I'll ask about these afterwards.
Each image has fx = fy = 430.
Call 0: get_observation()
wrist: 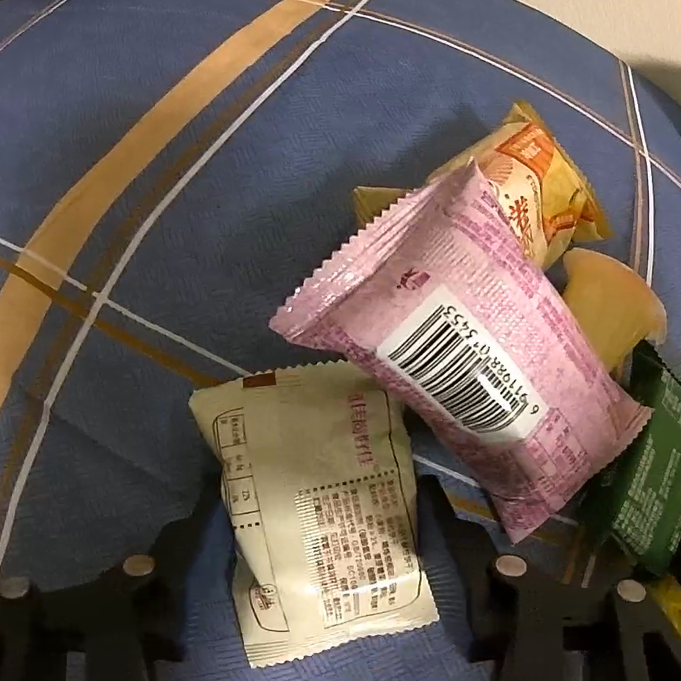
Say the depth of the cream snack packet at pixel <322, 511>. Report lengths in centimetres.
Approx. 10.4 centimeters
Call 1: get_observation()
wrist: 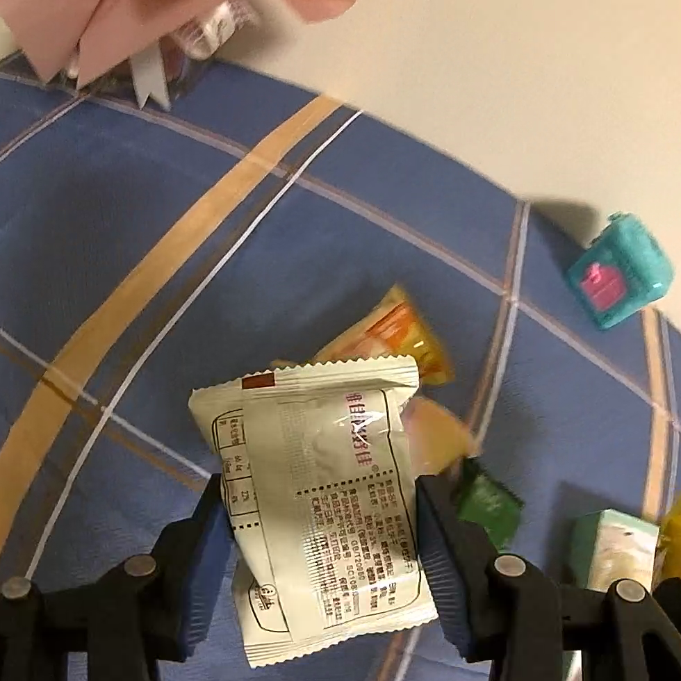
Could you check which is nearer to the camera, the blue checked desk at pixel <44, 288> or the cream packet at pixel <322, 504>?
The cream packet
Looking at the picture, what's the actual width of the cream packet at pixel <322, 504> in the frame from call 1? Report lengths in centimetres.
Approx. 4.8 centimeters
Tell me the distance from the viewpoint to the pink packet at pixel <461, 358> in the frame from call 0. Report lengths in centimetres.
Approx. 8.7 centimeters
